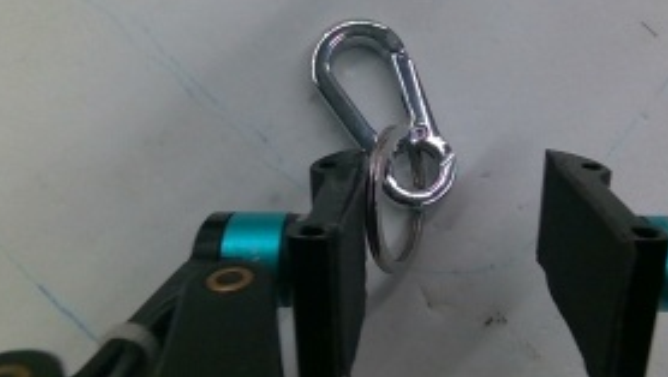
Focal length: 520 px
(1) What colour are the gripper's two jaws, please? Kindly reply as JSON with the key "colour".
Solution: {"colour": "black"}
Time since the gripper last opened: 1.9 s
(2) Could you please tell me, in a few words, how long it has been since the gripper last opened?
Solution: 1.9 s
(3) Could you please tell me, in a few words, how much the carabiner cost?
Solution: Sorry, the photo can't show that.
(4) i need the depth for the spot at (419, 190)
Solution: It's 11.7 centimeters away.
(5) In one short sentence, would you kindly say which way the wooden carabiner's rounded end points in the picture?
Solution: The carabiner looks like shiny metal rather than wood, and its rounded end points towards the top of the picture.
